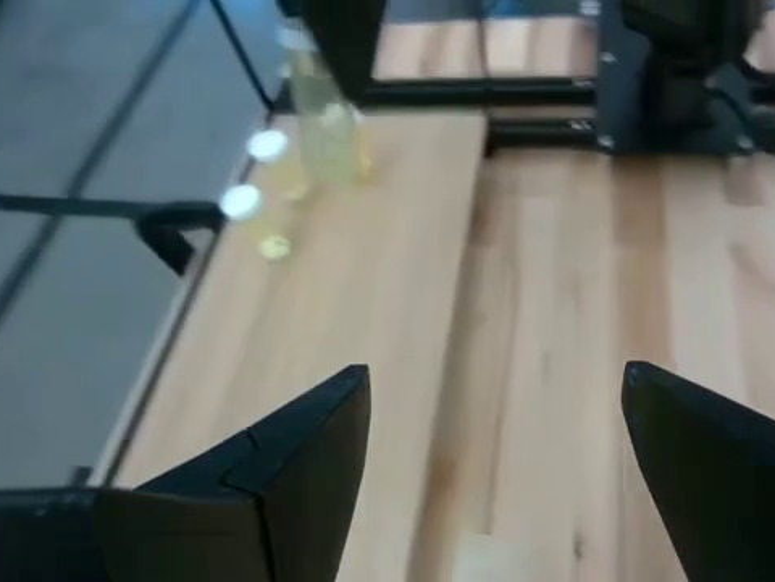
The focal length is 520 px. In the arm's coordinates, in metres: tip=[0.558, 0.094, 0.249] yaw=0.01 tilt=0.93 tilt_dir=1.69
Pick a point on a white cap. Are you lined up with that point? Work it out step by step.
White cap: pixel (242, 196)
Where the gripper would land if it went straight down: (524, 547)
Gap right in the picture: about -0.169 m
Gap up in the picture: about 0.201 m
Picture right, in the arm's axes = (cos(yaw), sin(yaw)) = (cos(0.01), sin(0.01)) = (1.000, 0.010)
Picture up, in the arm's axes = (-sin(yaw), cos(yaw)) = (-0.010, 1.000)
Move = gap right * picture right + gap up * picture up = -0.169 * (1.000, 0.010) + 0.201 * (-0.010, 1.000) = (-0.171, 0.199) m
Target = tip + move = (0.558, 0.094) + (-0.171, 0.199) = (0.387, 0.293) m
Length of the move = sqrt((-0.171)^2 + 0.199^2) = 0.262 m
Lined up (within 0.02 m)? 0.262 >= 0.02, so no
